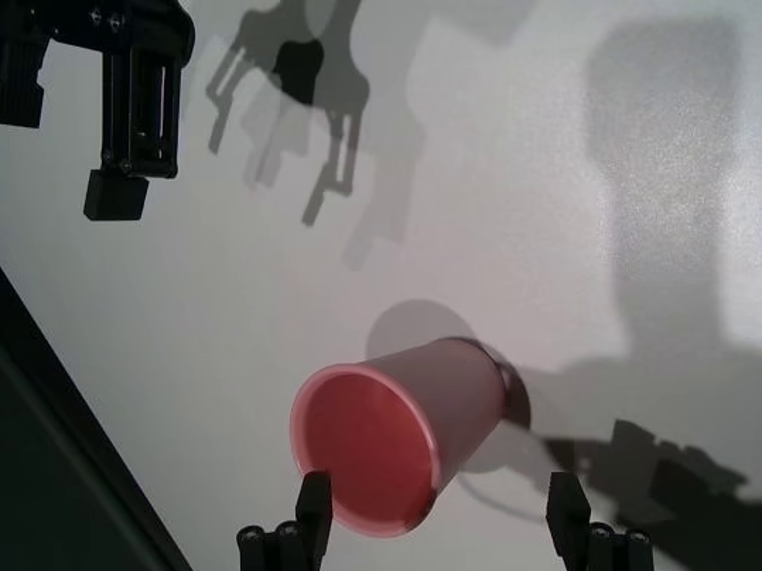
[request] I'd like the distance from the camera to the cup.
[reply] 25.4 centimetres
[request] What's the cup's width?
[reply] 6.1 centimetres
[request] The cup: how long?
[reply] 9.3 centimetres
